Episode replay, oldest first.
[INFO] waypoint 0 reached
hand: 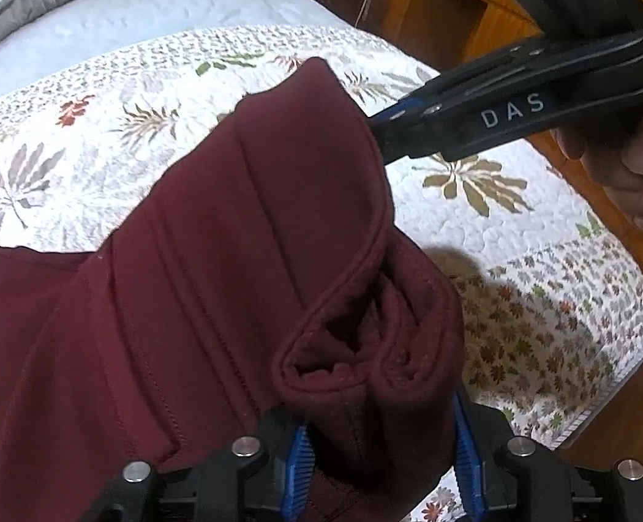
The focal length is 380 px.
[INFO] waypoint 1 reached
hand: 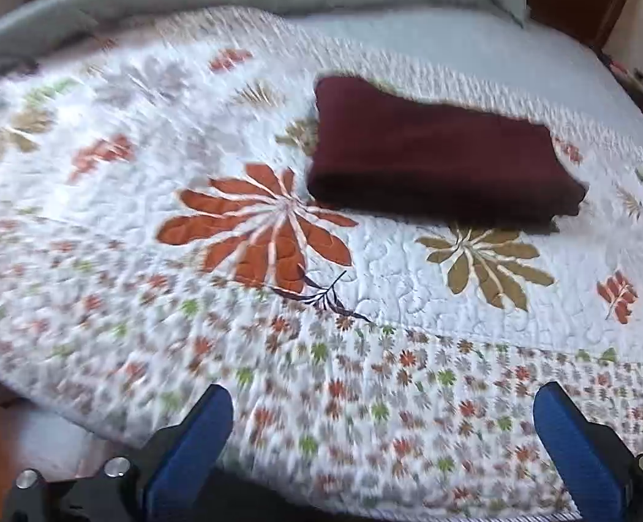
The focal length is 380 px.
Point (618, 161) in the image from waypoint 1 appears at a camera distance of 22 inches.
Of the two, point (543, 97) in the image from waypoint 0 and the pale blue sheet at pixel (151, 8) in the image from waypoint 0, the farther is the pale blue sheet at pixel (151, 8) in the image from waypoint 0.
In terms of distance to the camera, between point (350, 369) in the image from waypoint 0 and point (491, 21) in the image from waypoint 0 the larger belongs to point (491, 21) in the image from waypoint 0.
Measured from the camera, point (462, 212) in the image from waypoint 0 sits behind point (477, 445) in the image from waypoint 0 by 10 inches.
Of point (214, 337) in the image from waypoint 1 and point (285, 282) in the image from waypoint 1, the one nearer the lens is point (214, 337) in the image from waypoint 1.
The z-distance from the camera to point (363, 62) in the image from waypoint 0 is 22 inches.
